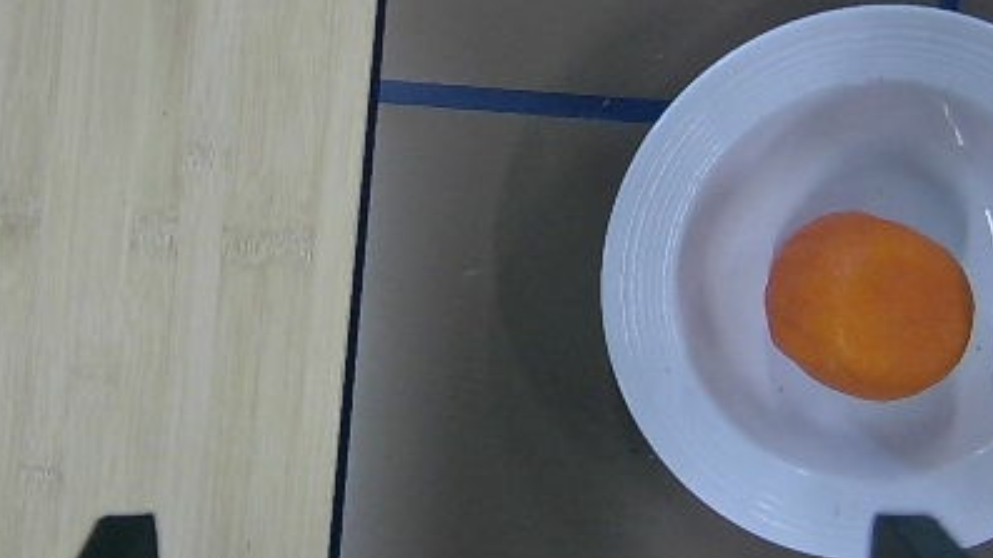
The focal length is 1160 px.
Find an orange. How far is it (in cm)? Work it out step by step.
Location: (869, 304)
Edge pixels: (771, 274), (966, 339)
Span in pixels = √((966 - 771)² + (339 - 274)²) = 206 px
Real span ≈ 7.6 cm
Distance from the camera = focal length × real span / span in pixels = 1160 × 7.6 / 206 = 42.8 cm
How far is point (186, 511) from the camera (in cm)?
48.9
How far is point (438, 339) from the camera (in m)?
0.496
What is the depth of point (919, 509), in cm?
47.4
